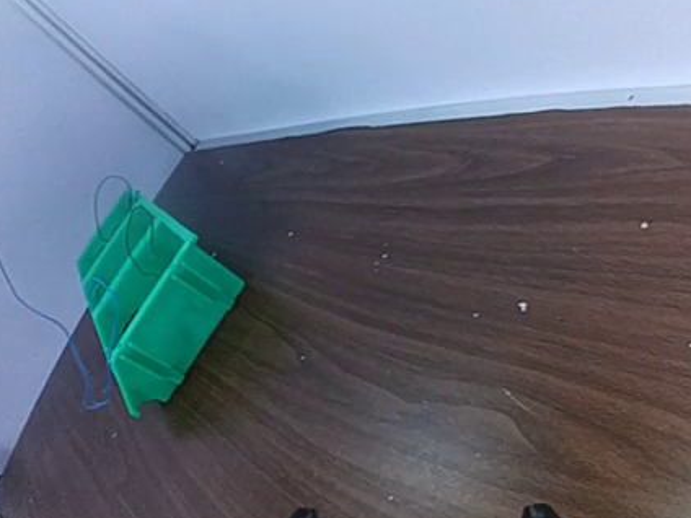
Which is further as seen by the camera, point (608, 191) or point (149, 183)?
point (149, 183)

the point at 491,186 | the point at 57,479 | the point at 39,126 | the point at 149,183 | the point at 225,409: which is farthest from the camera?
the point at 149,183

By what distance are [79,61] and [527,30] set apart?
80.6 centimetres

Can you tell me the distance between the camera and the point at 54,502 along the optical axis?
0.592 meters

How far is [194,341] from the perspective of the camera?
0.524 m

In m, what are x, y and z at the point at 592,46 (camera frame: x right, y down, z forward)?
(0.176, -0.154, 0.351)

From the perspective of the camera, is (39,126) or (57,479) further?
(39,126)

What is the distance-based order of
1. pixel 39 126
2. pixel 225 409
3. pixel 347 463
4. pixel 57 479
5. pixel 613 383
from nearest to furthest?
pixel 613 383
pixel 347 463
pixel 225 409
pixel 57 479
pixel 39 126

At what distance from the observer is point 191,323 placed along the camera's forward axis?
1.692 feet

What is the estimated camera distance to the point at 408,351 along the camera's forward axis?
13.91 inches

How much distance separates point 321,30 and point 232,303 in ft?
0.920

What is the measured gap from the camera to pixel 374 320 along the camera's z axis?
391 millimetres

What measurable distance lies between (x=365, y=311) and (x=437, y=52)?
0.232m

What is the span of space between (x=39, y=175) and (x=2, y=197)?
0.079 m

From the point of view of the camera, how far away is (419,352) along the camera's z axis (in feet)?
1.133

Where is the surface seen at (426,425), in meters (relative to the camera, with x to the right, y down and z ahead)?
(0.045, 0.097, 0.310)

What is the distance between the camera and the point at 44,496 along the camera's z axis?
2.049 ft

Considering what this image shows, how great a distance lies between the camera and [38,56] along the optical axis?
2.723 feet

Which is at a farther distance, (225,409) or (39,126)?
(39,126)

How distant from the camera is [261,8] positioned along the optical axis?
1.736ft

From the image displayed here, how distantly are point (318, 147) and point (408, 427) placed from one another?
0.370 meters

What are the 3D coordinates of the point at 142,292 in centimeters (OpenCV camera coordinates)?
(-22.3, 3.7, 58.1)

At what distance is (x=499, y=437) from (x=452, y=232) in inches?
6.30
